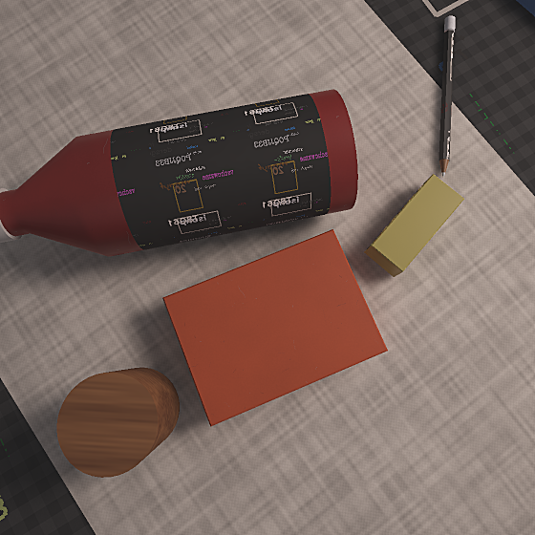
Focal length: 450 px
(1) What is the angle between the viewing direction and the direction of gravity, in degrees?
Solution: 10
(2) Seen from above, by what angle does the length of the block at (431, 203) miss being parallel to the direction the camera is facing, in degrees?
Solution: 40
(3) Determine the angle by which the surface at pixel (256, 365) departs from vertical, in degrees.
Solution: 90
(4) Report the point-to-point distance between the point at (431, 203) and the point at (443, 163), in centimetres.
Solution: 3.9
